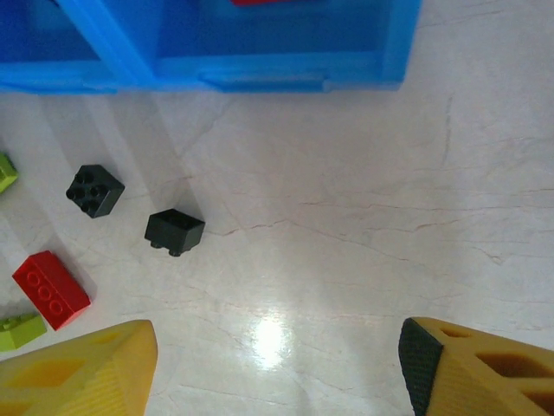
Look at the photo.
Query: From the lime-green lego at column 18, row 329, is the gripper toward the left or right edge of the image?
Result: right
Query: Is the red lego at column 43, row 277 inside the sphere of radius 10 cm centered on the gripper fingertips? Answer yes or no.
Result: no
